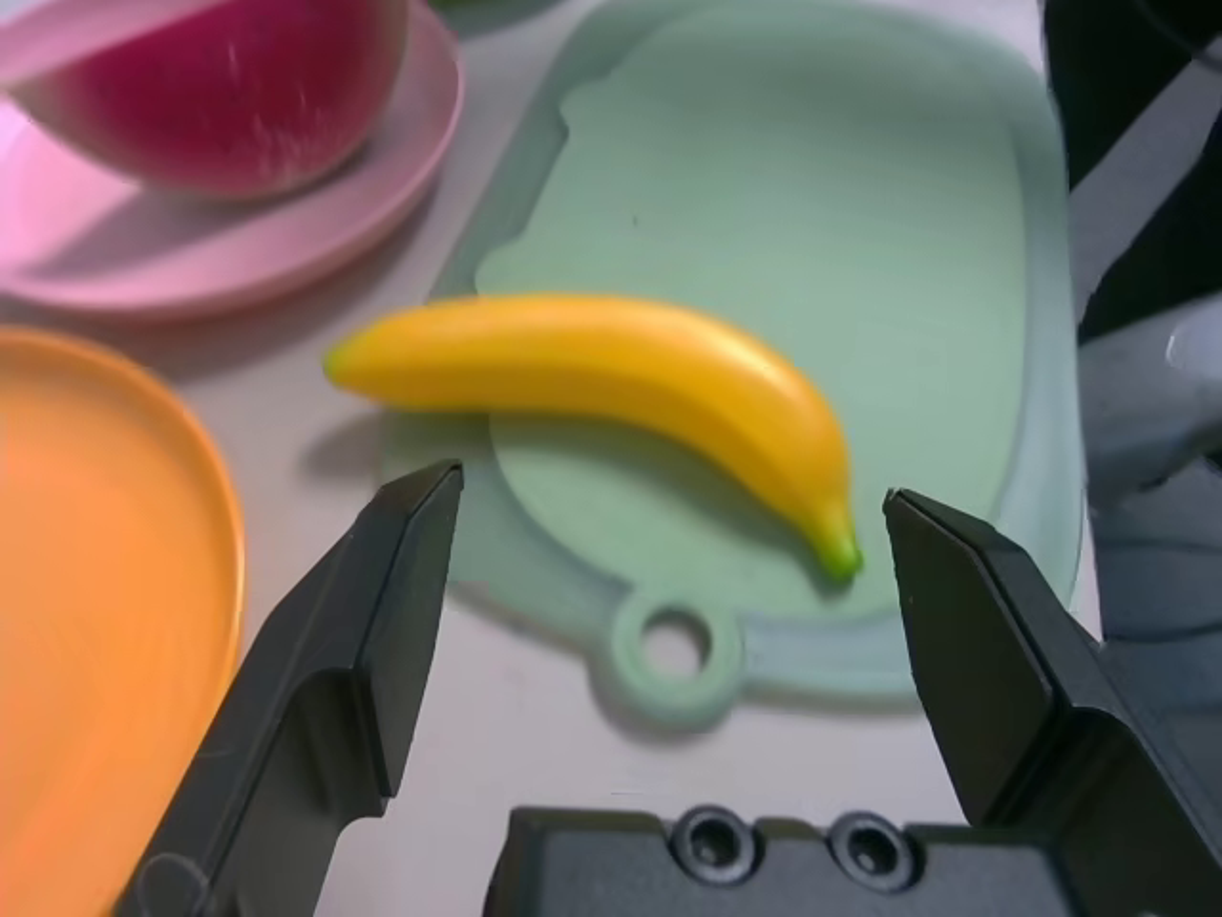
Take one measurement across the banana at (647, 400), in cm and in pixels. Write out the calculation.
Actual size ≈ 13.1 cm
Edges: (414, 309), (849, 479)
Apparent size = √((849 − 414)² + (479 − 309)²) = 467 px
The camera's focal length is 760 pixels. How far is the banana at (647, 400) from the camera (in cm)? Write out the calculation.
Distance = focal length × actual size ÷ apparent size = 760 × 13.1 ÷ 467 = 21.3 cm
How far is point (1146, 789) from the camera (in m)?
0.071
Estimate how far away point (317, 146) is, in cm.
27.1
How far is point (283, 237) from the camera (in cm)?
27.0
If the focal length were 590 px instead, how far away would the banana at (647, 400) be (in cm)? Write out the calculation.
Distance = focal length × actual size ÷ apparent size = 590 × 13.1 ÷ 467 = 16.6 cm
